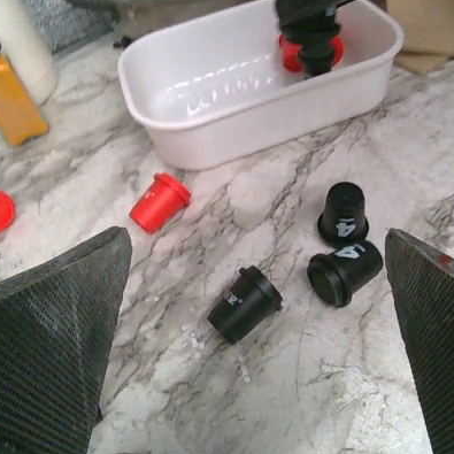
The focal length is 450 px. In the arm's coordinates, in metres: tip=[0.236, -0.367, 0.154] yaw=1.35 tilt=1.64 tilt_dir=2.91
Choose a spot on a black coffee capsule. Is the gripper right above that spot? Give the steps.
Black coffee capsule: pixel (336, 274)
Spot straight below the gripper: (280, 396)
Error right in the picture ≈ 0.039 m
Error up in the picture ≈ 0.059 m
Picture right, in the arm's axes = (cos(yaw), sin(yaw)) = (cos(1.35), sin(1.35)) = (0.219, 0.976)
Picture up, in the arm's axes = (-sin(yaw), cos(yaw)) = (-0.976, 0.219)
Move = error right × picture right + error up × picture up = 0.039 × (0.219, 0.976) + 0.059 × (-0.976, 0.219) = (-0.049, 0.051) m
Goal = tip + move = (0.236, -0.367) + (-0.049, 0.051) = (0.187, -0.316) m
Length of the move = √((-0.049)² + 0.051²) = 0.071 m
Lined up (within 0.02 m)? 0.071 ≥ 0.02, so no
